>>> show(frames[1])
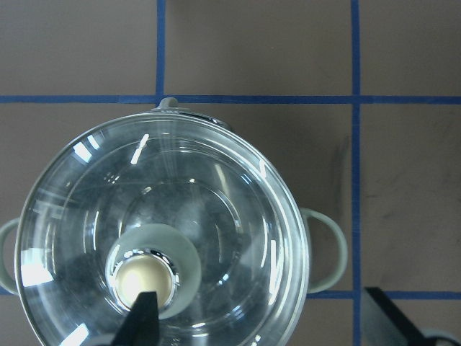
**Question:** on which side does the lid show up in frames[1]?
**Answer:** left

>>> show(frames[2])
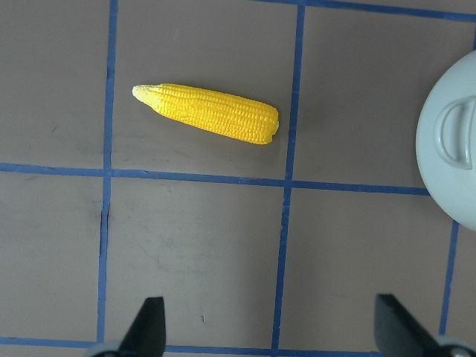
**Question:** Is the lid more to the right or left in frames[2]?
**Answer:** right

